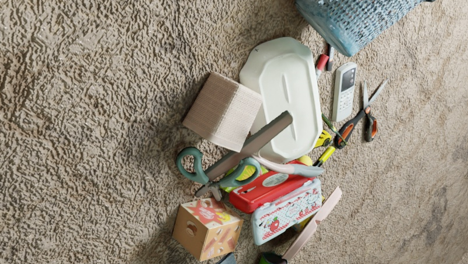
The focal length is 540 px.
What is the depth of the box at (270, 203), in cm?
114.2
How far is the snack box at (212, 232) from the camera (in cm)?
106.7
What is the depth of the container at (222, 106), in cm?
95.3
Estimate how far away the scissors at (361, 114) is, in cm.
139.8
